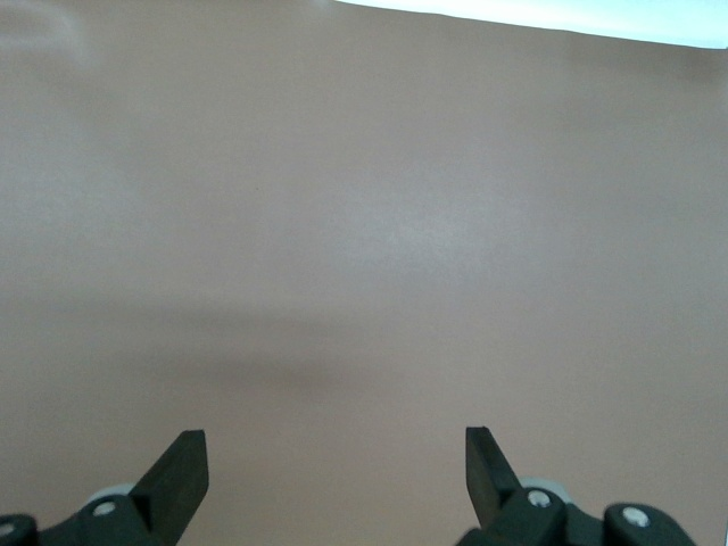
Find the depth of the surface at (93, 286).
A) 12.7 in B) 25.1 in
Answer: B)
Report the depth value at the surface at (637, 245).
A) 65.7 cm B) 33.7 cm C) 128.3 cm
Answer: A)
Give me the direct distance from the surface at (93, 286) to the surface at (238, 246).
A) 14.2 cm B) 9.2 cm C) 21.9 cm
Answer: C)
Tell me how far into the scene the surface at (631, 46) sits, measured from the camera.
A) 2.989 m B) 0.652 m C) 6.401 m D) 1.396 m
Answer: B)
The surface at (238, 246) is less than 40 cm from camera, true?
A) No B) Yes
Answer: A)
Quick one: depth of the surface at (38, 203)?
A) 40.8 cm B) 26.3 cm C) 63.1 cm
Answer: C)
